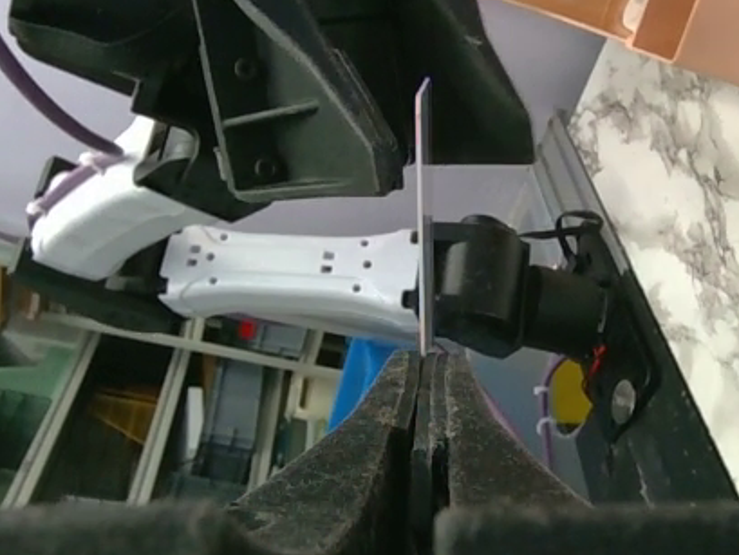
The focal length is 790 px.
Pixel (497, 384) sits 0.804 m from the camera.
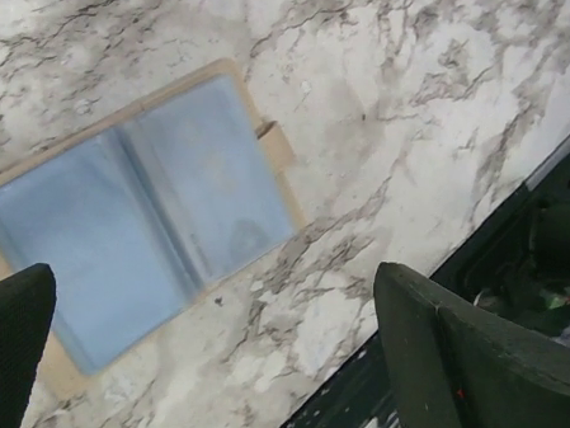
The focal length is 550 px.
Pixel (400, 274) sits 0.135 m from the camera.
